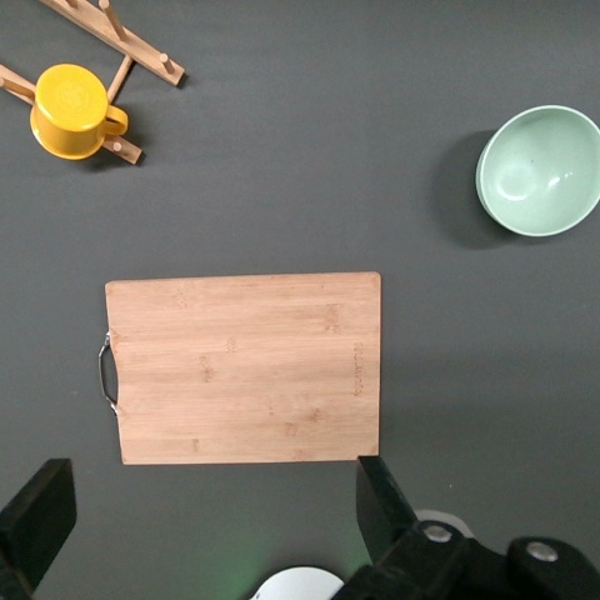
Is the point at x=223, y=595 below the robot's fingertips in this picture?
Yes.

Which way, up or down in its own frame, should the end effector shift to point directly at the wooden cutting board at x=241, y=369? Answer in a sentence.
In gripper coordinates, pointing straight at the wooden cutting board at x=241, y=369 requires the gripper to move down.

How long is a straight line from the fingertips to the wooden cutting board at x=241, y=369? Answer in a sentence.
The wooden cutting board at x=241, y=369 sits 17.1 in from the gripper's fingertips.

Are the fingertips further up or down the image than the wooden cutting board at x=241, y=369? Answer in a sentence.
The fingertips are further down in the image.

